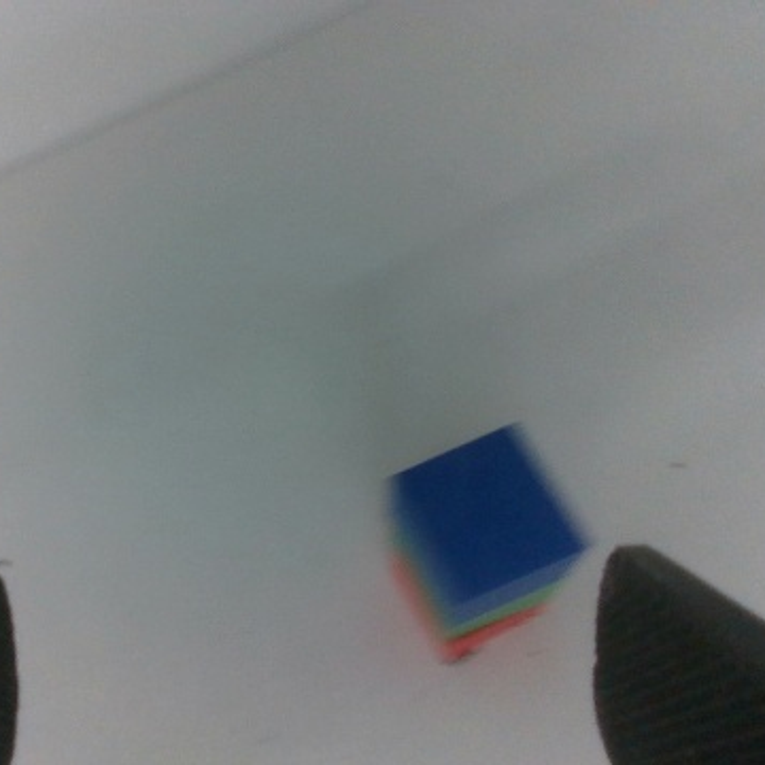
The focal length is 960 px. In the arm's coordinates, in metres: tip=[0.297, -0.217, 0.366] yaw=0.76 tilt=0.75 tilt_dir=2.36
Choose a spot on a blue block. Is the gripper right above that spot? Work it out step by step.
Blue block: at (489, 532)
Going straight down, the gripper lands at: (317, 737)
Offset right in the picture ~ 0.061 m
Offset up in the picture ~ 0.058 m
Picture right, in the arm's axes = (cos(yaw), sin(yaw)) = (cos(0.76), sin(0.76)) = (0.725, 0.689)
Picture up, in the arm's axes = (-sin(yaw), cos(yaw)) = (-0.689, 0.725)
Move = offset right * picture right + offset up * picture up = 0.061 * (0.725, 0.689) + 0.058 * (-0.689, 0.725) = (0.004, 0.084) m
New position = tip + move = (0.297, -0.217) + (0.004, 0.084) = (0.301, -0.133) m
Length of the move = sqrt(0.004**2 + 0.084**2) = 0.084 m
Lined up (within 0.02 m)? 0.084 >= 0.02, so no
